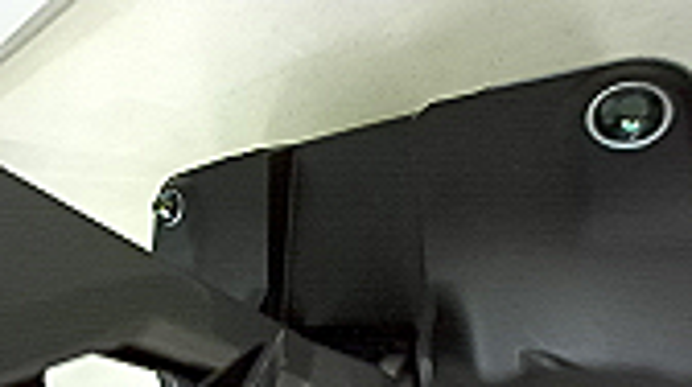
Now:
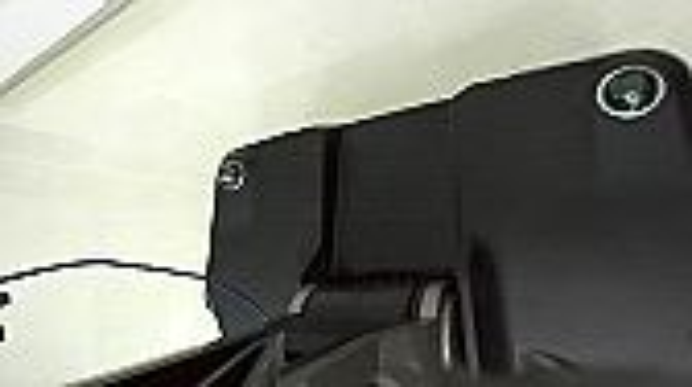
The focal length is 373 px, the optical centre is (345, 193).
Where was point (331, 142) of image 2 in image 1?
[277, 168]
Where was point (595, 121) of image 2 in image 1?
[584, 152]
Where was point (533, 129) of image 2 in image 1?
[508, 160]
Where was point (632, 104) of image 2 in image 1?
[632, 133]
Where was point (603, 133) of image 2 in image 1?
[594, 168]
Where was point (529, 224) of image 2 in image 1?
[505, 280]
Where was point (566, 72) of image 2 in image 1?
[547, 88]
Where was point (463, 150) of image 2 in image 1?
[425, 185]
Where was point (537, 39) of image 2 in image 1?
[517, 32]
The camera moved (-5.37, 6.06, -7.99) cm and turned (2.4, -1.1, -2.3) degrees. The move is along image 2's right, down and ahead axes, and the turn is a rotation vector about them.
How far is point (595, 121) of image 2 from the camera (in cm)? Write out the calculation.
Same point in image 1: (584, 152)
Lens distortion: small
Corrected for the turn = (584, 152) rotated by (-2.4, 1.1, 2.3) degrees = (595, 177)
Shift in y = 177 - 121 = 56 px
Pixels from centre = 177 - 193 = -16 px
Depth = (focal length × move down - pixels from centre × move ahead) / shift = (373 × 6.06 - (-16) × (-7.99)) / 56 = (2260.38 - 127.84) / 56 = 2132.54 / 56 = 38.1 cm
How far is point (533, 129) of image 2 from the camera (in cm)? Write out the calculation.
Same point in image 1: (508, 160)
Lens distortion: small
Corrected for the turn = (508, 160) rotated by (-2.4, 1.1, 2.3) degrees = (517, 182)
Shift in y = 182 - 129 = 53 px
Pixels from centre = 182 - 193 = -11 px
Depth = (focal length × move down - pixels from centre × move ahead) / shift = (373 × 6.06 - (-11) × (-7.99)) / 53 = (2260.38 - 87.89) / 53 = 2172.49 / 53 = 41.0 cm
